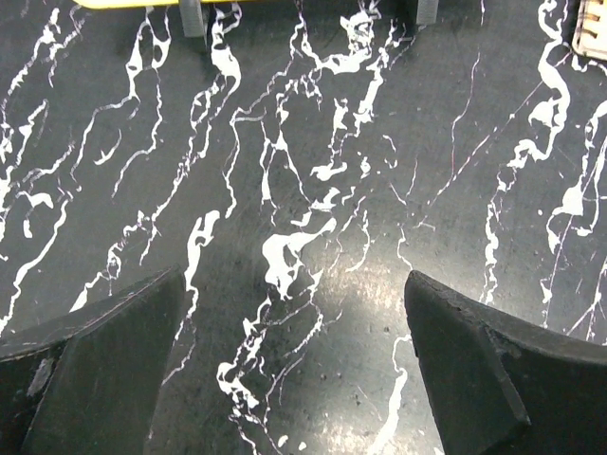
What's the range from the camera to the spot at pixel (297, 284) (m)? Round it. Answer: 0.23m.
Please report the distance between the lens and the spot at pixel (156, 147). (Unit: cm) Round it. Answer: 24cm.
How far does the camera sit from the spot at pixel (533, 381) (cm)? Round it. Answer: 7cm.
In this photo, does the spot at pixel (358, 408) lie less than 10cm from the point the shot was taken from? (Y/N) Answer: N.
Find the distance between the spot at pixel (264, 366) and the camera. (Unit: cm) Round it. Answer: 22cm.
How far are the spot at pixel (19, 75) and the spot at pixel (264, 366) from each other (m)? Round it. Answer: 0.26m.
